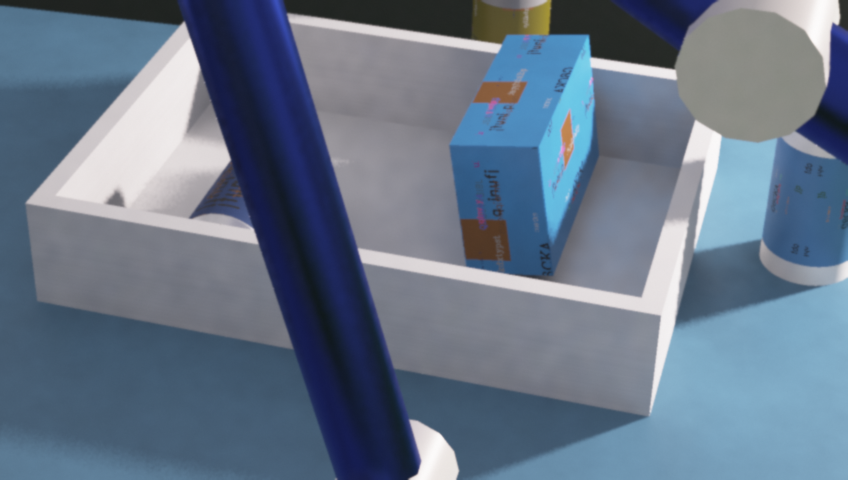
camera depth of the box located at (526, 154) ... 1.1m
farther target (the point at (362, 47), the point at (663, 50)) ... the point at (663, 50)
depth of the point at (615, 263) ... 1.2m
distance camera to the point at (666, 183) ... 1.3m
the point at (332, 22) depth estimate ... 1.3m
